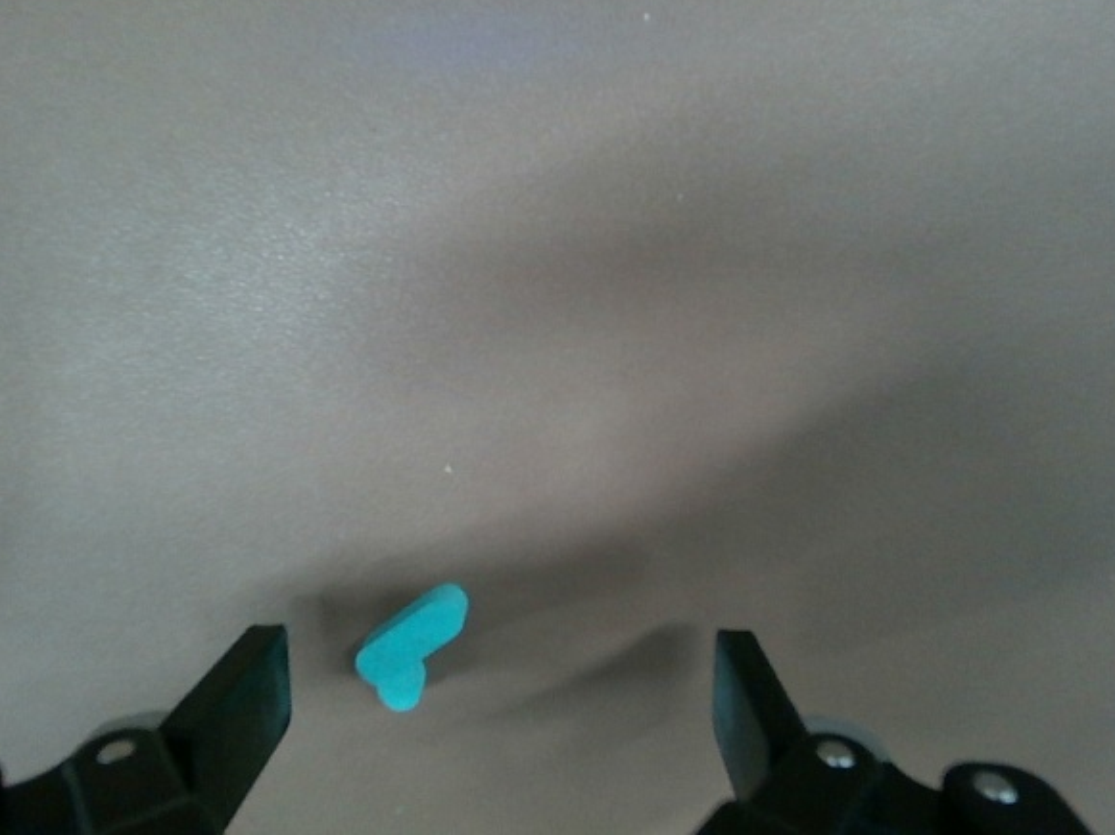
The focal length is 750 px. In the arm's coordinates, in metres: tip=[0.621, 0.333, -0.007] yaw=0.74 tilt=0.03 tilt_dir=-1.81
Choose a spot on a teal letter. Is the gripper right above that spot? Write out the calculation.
Teal letter: at (413, 644)
Spot straight below the gripper: (508, 647)
Gap right in the image ≈ -0.018 m
Gap up in the image ≈ 0.008 m
Image right, in the arm's axes = (cos(yaw), sin(yaw)) = (cos(0.74), sin(0.74)) = (0.738, 0.674)
Image up, in the arm's axes = (-sin(yaw), cos(yaw)) = (-0.674, 0.738)
Move = gap right × image right + gap up × image up = -0.018 × (0.738, 0.674) + 0.008 × (-0.674, 0.738) = (-0.019, -0.006) m
New position = tip + move = (0.621, 0.333) + (-0.019, -0.006) = (0.602, 0.327) m
Length of the move = √((-0.019)² + (-0.006)²) = 0.01992 m
Lined up (within 0.02 m)? 0.01992 < 0.02, so yes
